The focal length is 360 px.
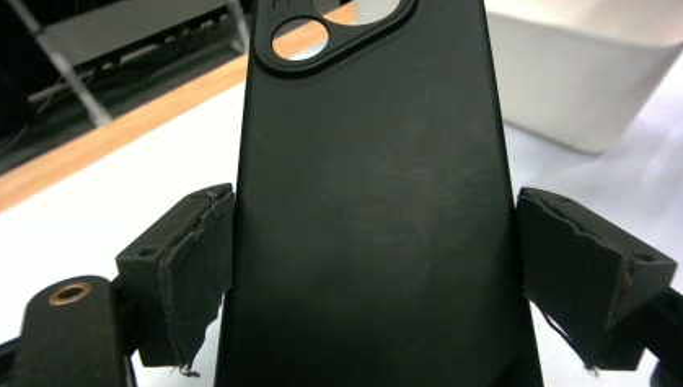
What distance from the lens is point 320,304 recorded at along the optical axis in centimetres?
7.9

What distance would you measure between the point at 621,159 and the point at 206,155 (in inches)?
13.95

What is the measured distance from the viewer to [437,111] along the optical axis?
3.66 inches

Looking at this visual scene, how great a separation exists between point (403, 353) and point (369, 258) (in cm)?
2.1

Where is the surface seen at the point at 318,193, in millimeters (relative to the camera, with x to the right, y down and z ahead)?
(-6, 0, 86)

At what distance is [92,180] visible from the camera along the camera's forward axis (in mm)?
324

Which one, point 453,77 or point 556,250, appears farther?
point 453,77

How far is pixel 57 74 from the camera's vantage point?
147.0 cm

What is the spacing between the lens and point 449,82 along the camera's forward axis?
9.6 cm

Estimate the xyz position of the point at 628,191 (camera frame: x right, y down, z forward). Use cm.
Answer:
(21.1, -0.1, 25.8)

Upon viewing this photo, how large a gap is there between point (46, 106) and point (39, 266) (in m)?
1.80

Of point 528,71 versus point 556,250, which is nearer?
point 556,250

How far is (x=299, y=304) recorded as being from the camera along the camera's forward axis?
0.258 ft

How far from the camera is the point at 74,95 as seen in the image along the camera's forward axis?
161.2 centimetres

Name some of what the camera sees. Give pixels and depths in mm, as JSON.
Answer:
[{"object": "black phone case", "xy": [370, 201], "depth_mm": 86}]

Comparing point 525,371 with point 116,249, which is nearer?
point 525,371

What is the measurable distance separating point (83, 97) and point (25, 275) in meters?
1.47

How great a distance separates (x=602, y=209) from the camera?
0.25m
